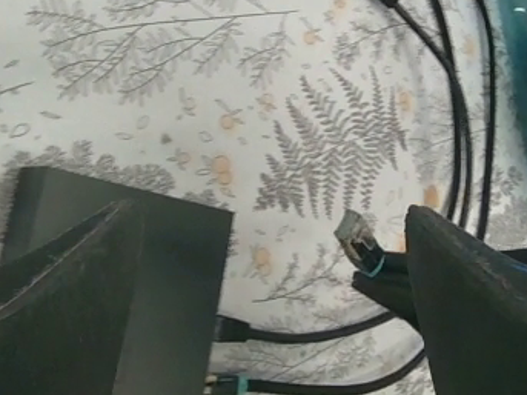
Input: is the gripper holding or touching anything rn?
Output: The right finger seems to be at or near a black cable connector with a metal tip, but it's not clear whether it's actually gripped.
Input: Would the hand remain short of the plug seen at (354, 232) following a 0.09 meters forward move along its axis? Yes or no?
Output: No
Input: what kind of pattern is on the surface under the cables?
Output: fern and leafy plant print
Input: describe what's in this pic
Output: A gripper's dark fingers reach over a patterned surface with a dark box, several black cables and a connector with a metal tip.
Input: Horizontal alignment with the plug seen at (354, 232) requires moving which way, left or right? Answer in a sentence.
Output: In this image, the plug seen at (354, 232) sits on the gripper's right.
